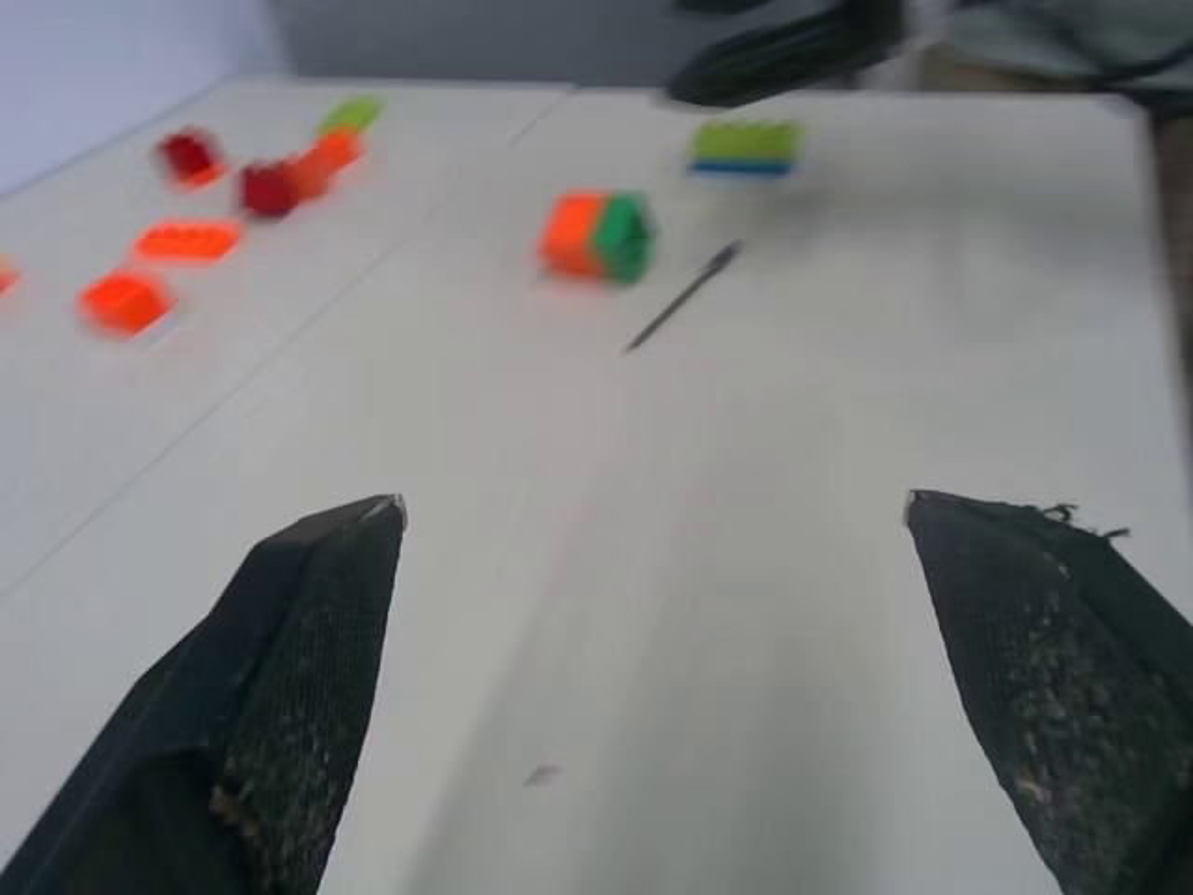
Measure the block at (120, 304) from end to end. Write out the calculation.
True size: about 4.1 cm
Edges: (93, 323), (158, 280)
Size in pixels = sqrt((158 - 93)^2 + (323 - 280)^2) = 78 px
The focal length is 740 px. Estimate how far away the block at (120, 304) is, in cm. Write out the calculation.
Distance = focal length * true size / size in pixels = 740 * 4.1 / 78 = 38.9 cm
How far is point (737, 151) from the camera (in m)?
0.433
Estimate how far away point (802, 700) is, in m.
0.202
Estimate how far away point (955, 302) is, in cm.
32.5
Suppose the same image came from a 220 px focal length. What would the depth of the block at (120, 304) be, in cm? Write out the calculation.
Distance = focal length * true size / size in pixels = 220 * 4.1 / 78 = 11.6 cm
